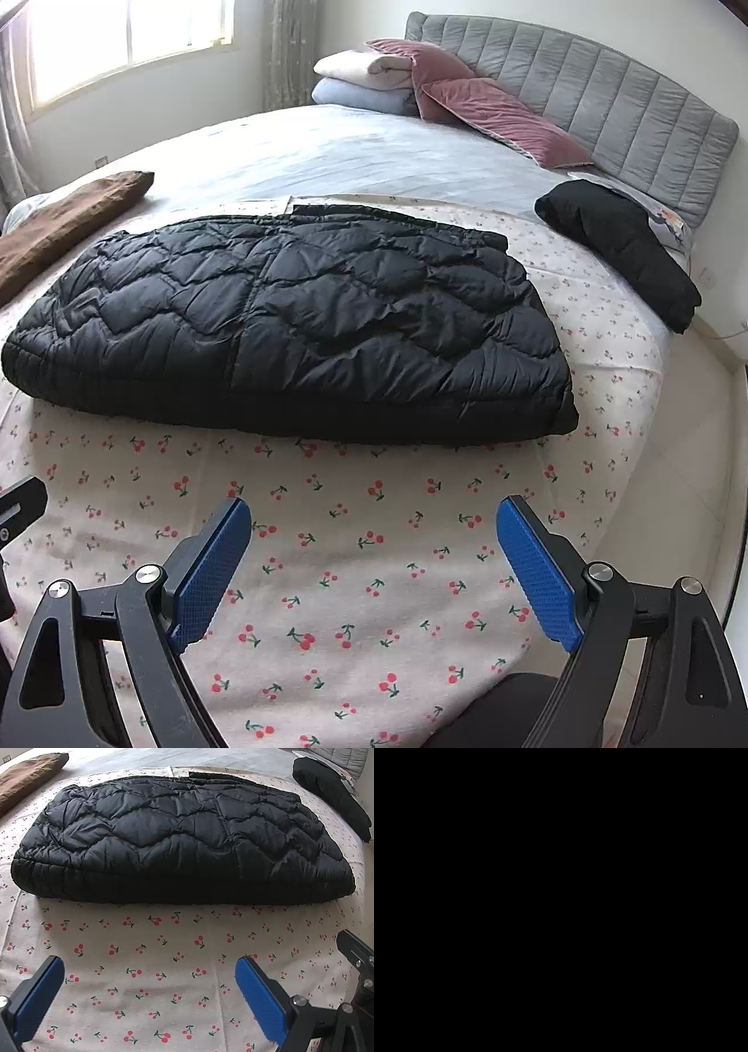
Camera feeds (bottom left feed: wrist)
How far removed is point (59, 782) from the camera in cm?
46.0

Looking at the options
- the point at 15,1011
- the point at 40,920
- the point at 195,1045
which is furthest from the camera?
the point at 40,920

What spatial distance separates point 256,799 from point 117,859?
245 millimetres

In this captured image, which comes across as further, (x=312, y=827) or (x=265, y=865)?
(x=312, y=827)

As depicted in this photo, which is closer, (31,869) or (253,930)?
(31,869)

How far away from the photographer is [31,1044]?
149mm

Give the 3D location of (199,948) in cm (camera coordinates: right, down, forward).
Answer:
(1.7, 6.1, 25.4)

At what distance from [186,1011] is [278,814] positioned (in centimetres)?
31.1

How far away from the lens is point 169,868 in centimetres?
22.7

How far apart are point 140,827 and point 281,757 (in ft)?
3.378

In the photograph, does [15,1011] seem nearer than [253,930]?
Yes

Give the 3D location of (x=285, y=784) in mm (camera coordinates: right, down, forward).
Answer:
(368, -394, 572)

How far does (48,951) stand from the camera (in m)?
0.219

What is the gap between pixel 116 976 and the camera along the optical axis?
0.728 feet

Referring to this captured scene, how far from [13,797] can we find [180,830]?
55.4 centimetres

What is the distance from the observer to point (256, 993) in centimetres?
9.6

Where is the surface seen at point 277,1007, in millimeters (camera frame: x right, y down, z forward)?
(42, 46, 75)

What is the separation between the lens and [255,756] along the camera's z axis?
700 mm

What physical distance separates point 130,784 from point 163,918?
9.14 inches

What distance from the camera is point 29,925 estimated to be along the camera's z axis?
0.232m

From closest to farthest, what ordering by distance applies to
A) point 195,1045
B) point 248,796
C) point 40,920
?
point 195,1045 → point 40,920 → point 248,796

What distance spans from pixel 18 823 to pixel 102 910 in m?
0.374

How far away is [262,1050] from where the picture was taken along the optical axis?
19.1 cm
